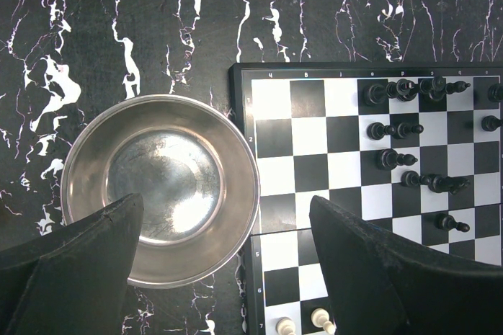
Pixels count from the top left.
The left/right displacement of the steel bowl at pixel (x=160, y=148) relative to the tool tip is 0.055 m to the left.
Compared with the jaws, the board at pixel (x=304, y=117) is off to the right.
Seen from the wrist camera, the black pawn at pixel (x=493, y=122) is offset from the fingertips by 0.254 m to the right.
In the gripper's forward direction, the gap from the tips to the black pawn at pixel (x=493, y=122) measures 0.140 m.
